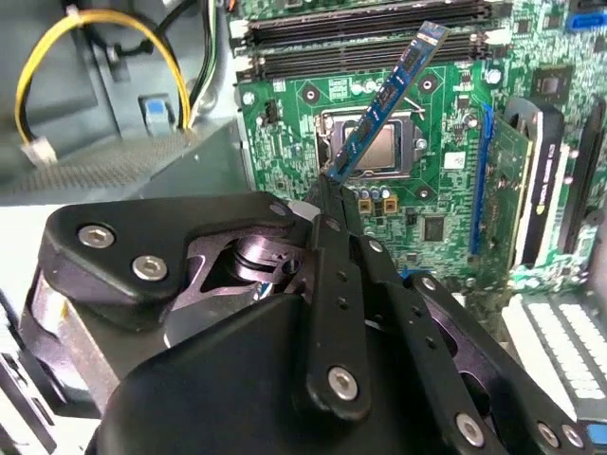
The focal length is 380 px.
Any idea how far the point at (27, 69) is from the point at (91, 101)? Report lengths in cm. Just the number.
7.5
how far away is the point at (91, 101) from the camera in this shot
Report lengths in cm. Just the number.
27.0
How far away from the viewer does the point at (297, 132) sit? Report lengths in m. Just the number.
0.265
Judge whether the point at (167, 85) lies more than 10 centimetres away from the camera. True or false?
True.
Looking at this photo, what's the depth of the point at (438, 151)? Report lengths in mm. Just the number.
255
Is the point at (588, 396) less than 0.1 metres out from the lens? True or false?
False.
